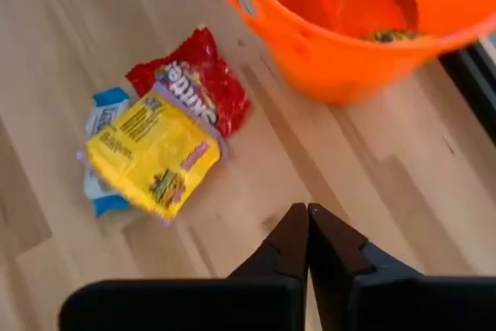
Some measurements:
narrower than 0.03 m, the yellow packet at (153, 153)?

no

